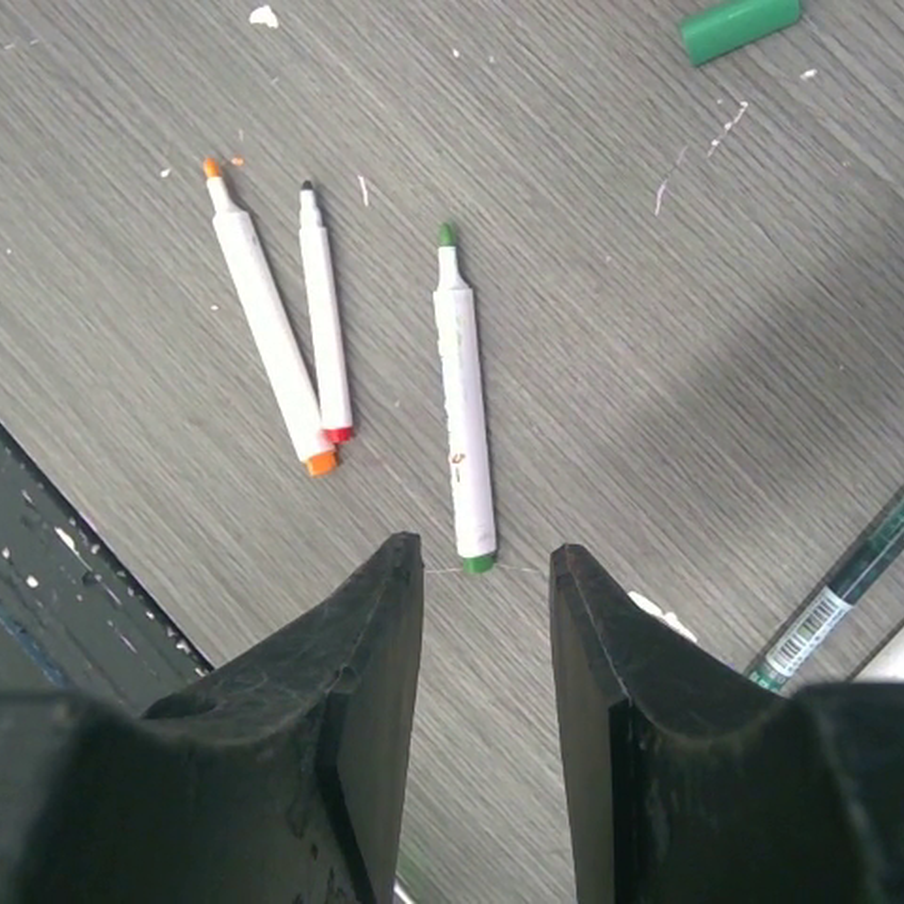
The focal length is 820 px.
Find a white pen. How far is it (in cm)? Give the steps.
Location: (234, 225)
Opposite edges: (210, 159), (322, 472)
Span in pixels = √((322 − 210)² + (472 − 159)²) = 332 px
True span ≈ 11.2 cm
Distance from the camera = focal length × true span / span in pixels = 820 × 11.2 / 332 = 27.7 cm
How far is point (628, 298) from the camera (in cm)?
24.8
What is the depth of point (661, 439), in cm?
25.3
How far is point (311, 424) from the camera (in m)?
0.277
